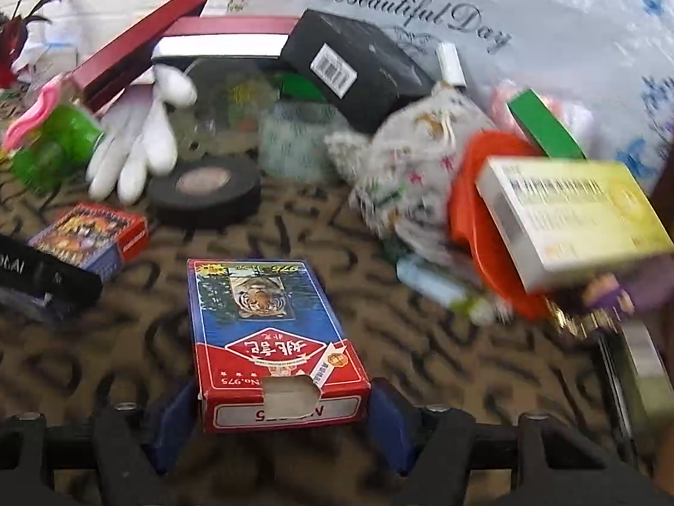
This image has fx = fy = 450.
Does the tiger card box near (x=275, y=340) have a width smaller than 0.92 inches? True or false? false
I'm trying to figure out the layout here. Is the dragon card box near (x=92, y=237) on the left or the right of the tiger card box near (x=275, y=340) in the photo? left
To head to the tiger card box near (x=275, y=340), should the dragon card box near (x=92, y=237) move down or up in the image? down
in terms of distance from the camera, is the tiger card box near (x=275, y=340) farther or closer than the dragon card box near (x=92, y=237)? closer
